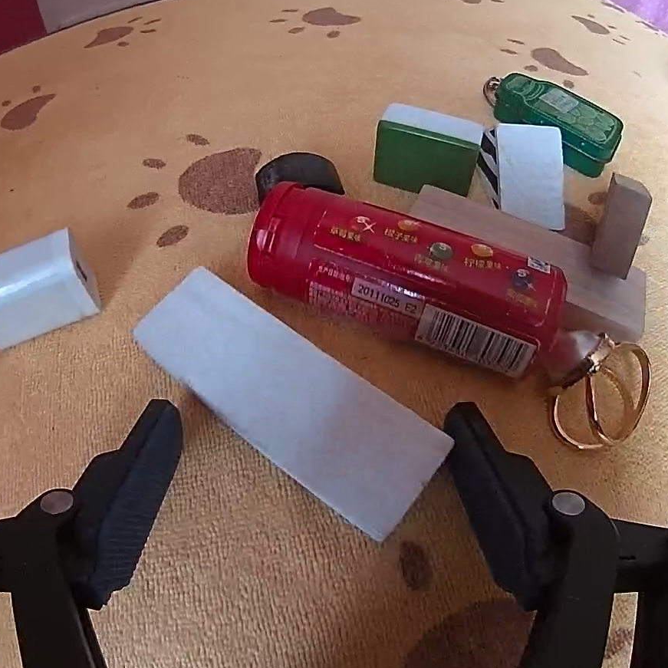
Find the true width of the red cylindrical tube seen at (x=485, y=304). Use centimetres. 3 centimetres.
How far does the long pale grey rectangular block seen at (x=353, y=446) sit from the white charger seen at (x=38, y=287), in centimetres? 10 centimetres.
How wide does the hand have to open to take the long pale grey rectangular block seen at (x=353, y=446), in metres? 0.03 metres.
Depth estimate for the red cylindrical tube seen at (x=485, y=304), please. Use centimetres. 12 centimetres.
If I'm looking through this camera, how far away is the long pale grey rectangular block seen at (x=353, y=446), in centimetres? 11 centimetres.
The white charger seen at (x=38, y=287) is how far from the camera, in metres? 0.13 metres.
